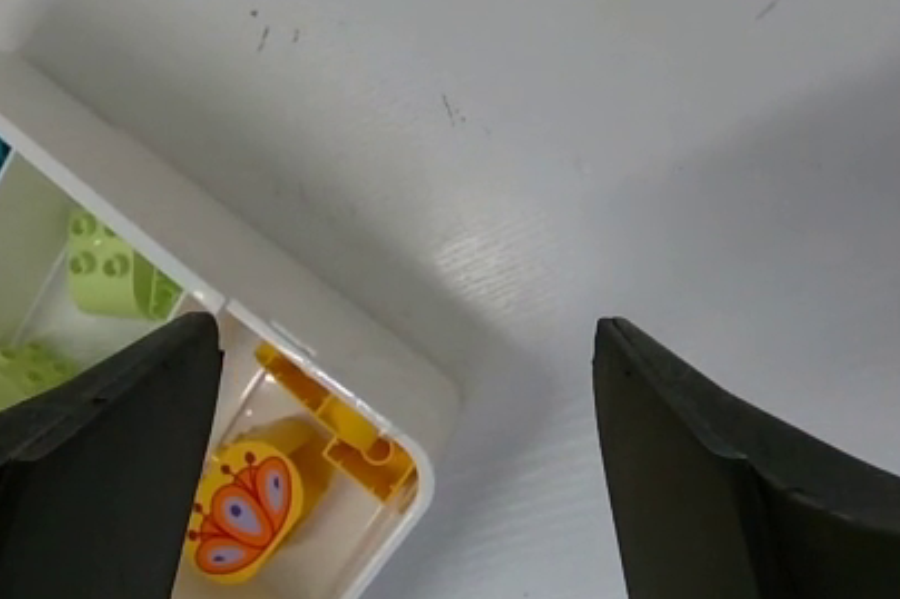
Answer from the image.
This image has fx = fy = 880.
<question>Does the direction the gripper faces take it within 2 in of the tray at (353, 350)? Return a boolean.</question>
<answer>false</answer>
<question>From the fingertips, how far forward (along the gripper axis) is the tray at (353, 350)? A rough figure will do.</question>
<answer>8 cm</answer>
